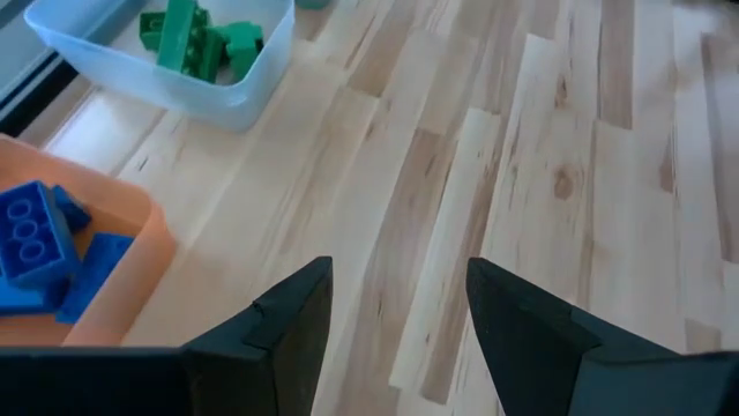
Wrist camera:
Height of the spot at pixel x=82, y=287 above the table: 0.9 inches
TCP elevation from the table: 7.4 inches
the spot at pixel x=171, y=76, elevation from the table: 2.4 inches
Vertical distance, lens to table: 11.5 inches
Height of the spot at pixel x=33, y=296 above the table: 1.3 inches
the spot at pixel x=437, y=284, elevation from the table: 0.0 inches
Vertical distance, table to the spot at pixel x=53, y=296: 0.9 inches
